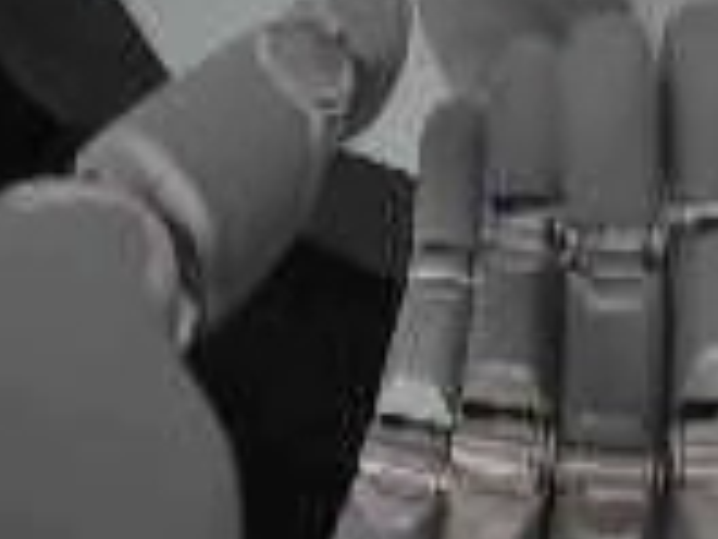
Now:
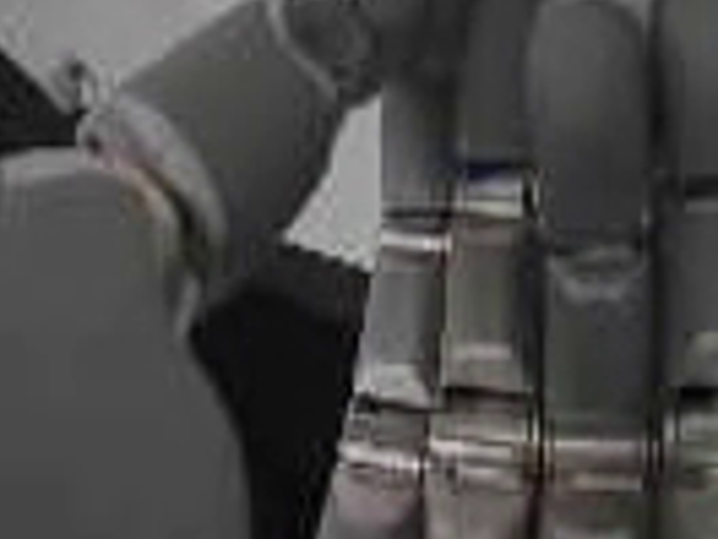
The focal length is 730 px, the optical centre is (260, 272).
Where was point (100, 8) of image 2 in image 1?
out of view
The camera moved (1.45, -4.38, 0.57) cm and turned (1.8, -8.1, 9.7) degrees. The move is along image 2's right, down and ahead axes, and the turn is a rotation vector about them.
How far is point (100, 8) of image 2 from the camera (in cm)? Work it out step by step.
Same point in image 1: out of view, so can't triangulate
Estimated depth ≈ 19.9 cm
